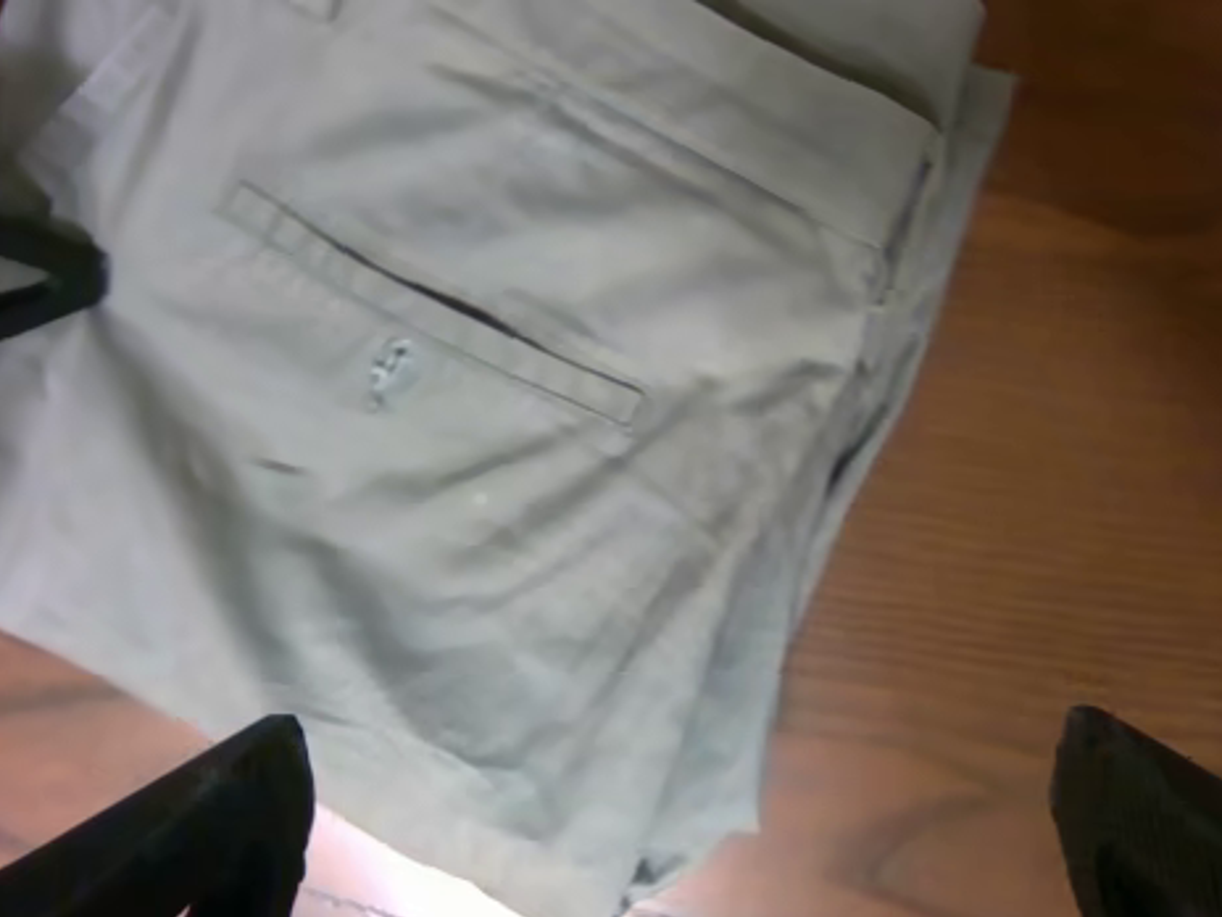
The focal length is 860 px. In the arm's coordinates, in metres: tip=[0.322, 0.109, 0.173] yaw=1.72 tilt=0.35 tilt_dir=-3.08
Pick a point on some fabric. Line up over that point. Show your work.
Fabric: pixel (409, 483)
Spot straight below the gripper: (659, 536)
Gap right in the picture ≈ -0.080 m
Gap up in the picture ≈ 0.017 m
Picture right, in the arm's axes = (cos(yaw), sin(yaw)) = (cos(1.72), sin(1.72)) = (-0.149, 0.989)
Picture up, in the arm's axes = (-sin(yaw), cos(yaw)) = (-0.989, -0.149)
Move = gap right × picture right + gap up × picture up = -0.080 × (-0.149, 0.989) + 0.017 × (-0.989, -0.149) = (-0.005, -0.082) m
Target = tip + move = (0.322, 0.109) + (-0.005, -0.082) = (0.317, 0.027) m
Length of the move = √((-0.005)² + (-0.082)²) = 0.082 m
Lined up before the move (within 0.02 m)? 0.082 ≥ 0.02, so no
